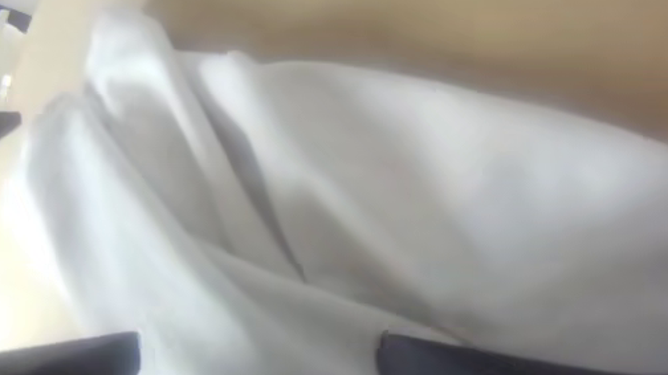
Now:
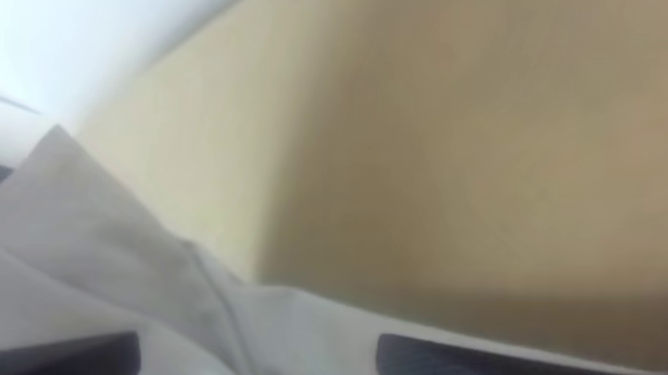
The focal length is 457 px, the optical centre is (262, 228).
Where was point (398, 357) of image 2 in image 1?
on the gripper
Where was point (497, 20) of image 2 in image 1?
out of view
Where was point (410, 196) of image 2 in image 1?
out of view
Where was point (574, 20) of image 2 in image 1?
out of view
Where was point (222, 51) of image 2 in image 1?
out of view
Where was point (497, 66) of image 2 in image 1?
out of view
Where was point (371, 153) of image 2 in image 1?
out of view
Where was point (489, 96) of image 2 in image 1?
out of view
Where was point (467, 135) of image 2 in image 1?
out of view
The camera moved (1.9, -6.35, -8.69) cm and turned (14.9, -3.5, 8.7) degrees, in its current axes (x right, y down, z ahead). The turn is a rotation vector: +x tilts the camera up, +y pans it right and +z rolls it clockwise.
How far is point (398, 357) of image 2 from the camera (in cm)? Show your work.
Same point in image 1: it moves with the camera, so can't triangulate
Depth by eye ≈ 9.8 cm
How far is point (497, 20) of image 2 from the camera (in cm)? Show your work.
Same point in image 1: out of view, so can't triangulate
Depth by eye ≈ 19.6 cm
